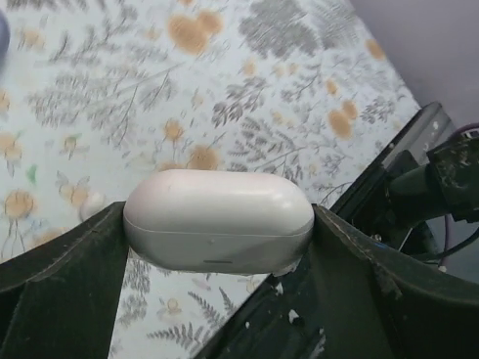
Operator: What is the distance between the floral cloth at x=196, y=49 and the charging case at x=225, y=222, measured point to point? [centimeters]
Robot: 30.4 cm
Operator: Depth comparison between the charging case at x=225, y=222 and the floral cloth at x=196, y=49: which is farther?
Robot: the floral cloth
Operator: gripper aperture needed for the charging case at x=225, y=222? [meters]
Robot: 0.035 m
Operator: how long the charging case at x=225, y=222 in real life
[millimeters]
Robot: 64 mm
